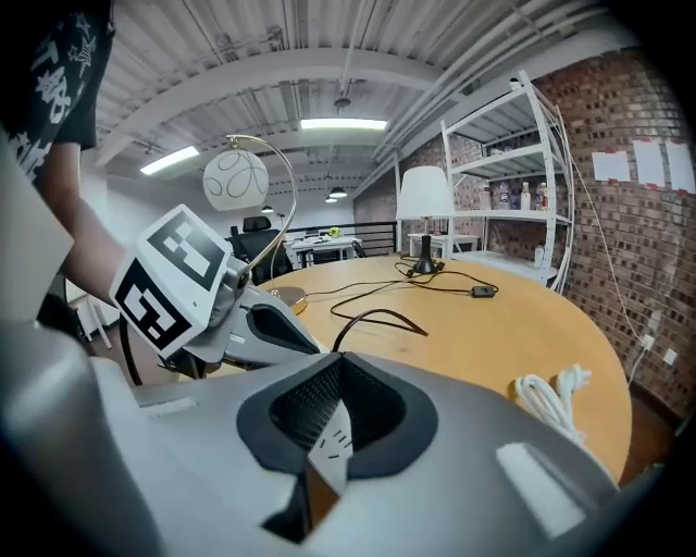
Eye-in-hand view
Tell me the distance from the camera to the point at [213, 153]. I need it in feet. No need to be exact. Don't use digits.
Seven feet
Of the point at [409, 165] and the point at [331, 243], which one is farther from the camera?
The point at [409, 165]
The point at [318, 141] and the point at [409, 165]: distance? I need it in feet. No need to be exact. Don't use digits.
Six feet
